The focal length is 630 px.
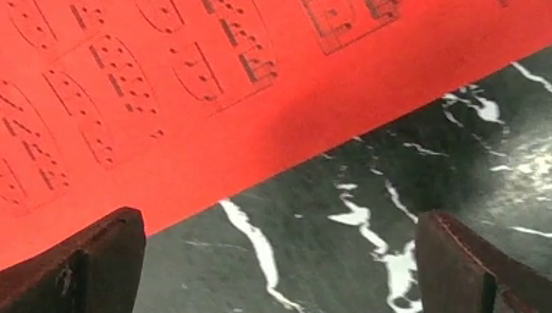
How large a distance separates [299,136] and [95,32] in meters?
0.080

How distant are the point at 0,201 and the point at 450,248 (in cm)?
19.4

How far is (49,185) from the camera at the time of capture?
243mm

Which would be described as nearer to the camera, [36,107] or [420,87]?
[420,87]

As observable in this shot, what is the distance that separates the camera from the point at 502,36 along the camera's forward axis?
0.609 ft

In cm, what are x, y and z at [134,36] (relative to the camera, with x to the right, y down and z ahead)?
(-4.8, -4.1, 21.7)

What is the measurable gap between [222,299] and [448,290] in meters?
0.134

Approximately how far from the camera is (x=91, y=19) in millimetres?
219

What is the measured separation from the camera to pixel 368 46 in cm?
19.7

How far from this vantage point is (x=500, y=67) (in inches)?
7.41

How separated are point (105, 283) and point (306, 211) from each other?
0.104 m

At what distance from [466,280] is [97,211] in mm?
170

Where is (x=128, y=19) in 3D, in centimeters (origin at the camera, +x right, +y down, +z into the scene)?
(-5.0, -4.7, 21.6)

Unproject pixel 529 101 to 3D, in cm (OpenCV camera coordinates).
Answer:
(7.9, -1.7, 18.9)

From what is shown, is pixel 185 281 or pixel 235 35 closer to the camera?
pixel 235 35

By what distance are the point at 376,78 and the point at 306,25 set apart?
0.093ft

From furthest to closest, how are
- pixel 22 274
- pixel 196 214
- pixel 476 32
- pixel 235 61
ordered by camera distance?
pixel 196 214
pixel 235 61
pixel 476 32
pixel 22 274

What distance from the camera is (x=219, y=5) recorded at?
205 mm

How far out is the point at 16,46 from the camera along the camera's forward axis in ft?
0.753

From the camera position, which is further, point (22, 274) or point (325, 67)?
point (325, 67)

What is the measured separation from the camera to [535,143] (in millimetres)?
192

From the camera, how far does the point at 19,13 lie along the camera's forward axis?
22.6 cm

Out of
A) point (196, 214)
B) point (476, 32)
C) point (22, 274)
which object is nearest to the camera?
point (22, 274)
